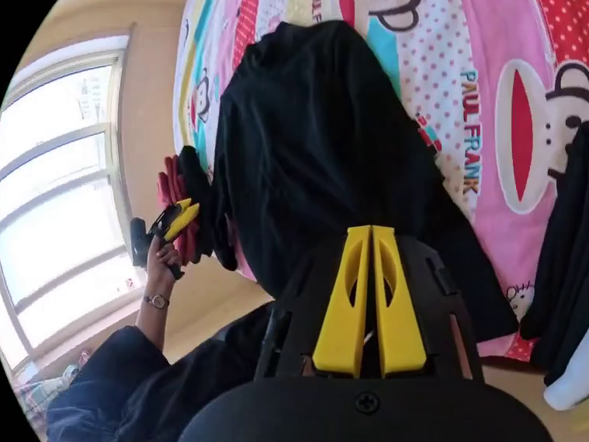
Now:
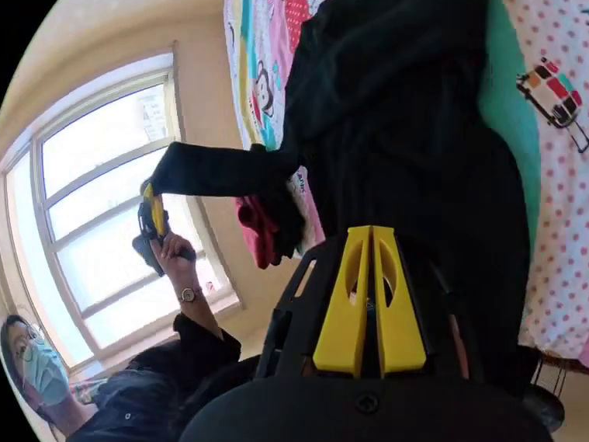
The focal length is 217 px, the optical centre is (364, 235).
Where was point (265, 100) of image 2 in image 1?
[202, 106]
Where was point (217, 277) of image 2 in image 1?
[138, 277]
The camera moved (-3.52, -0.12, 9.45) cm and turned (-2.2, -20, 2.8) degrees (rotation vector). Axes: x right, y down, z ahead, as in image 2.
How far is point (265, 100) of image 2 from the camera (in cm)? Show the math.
Match in image 1: (202, 106)
Lens distortion: too large to triangulate
Depth by eye ≈ 57.3 cm
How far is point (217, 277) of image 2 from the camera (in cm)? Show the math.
Match in image 1: (138, 277)
Lens distortion: too large to triangulate
Depth by eye ≈ 128.3 cm
